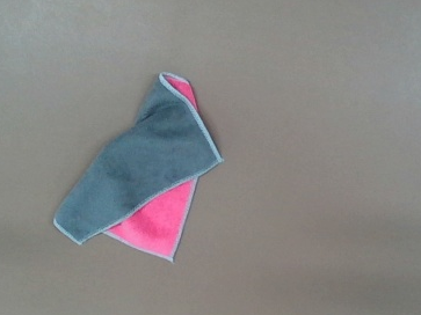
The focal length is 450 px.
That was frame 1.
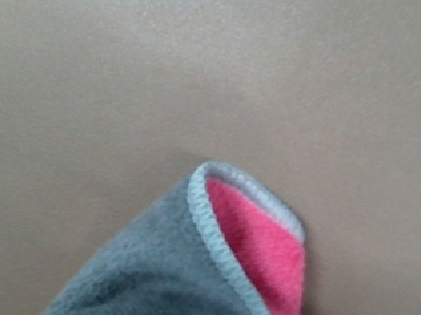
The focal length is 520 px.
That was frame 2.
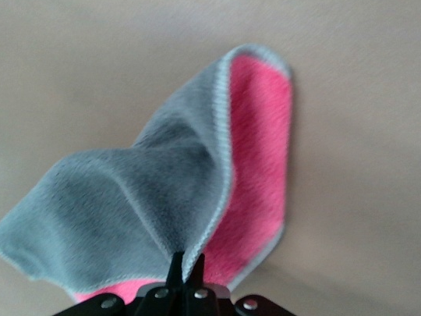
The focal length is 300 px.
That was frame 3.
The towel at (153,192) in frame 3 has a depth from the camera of 15.7 centimetres.
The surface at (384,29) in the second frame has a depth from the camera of 15.4 centimetres.
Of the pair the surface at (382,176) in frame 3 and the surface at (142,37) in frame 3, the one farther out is the surface at (142,37) in frame 3.
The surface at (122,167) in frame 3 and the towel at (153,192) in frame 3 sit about 2.1 centimetres from each other.
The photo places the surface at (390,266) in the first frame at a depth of 60.6 centimetres.
